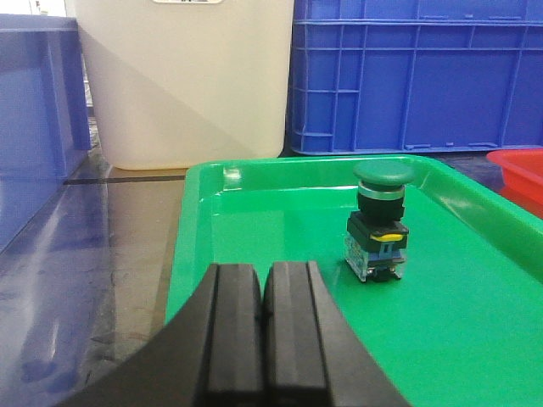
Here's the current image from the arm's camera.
[INFO] pixel (120, 34) camera depth: 42.6 cm
[INFO] pixel (518, 281)-to-pixel (211, 181) depth gap: 13.7 cm
[INFO] camera depth of pixel (511, 309): 25.2 cm
[INFO] pixel (473, 103) camera range: 53.8 cm
[INFO] pixel (538, 291) compared to pixel (176, 121), nearer: Pixel (538, 291)
[INFO] pixel (518, 281) distance from pixel (538, 291): 1.2 cm
